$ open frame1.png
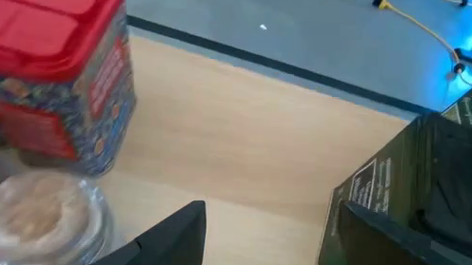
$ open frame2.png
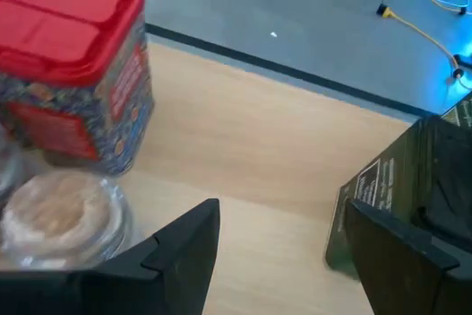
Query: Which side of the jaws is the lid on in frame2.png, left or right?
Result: left
